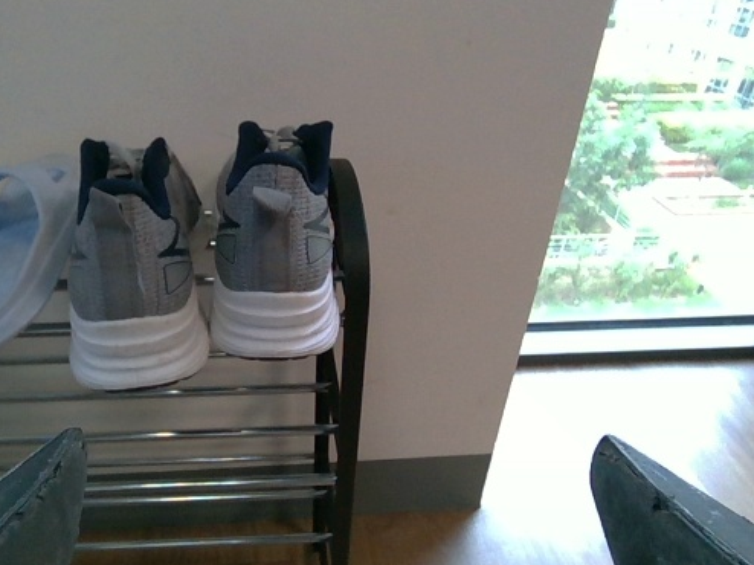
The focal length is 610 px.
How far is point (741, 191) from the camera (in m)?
1.178
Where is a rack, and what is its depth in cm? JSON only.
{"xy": [209, 558], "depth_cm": 79.8}
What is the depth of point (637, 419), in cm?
103.9
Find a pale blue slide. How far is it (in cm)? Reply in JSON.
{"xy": [3, 222], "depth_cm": 40.6}
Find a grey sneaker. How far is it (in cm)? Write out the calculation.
Pixel: (135, 318)
Opposite edges: (135, 150), (140, 387)
Apparent size = √((140 − 135)² + (387 − 150)²) = 237 px
Actual size ≈ 14.0 cm
Depth = focal length × actual size ÷ apparent size = 610 × 14.0 ÷ 237 = 36.0 cm
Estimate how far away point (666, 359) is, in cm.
118.6
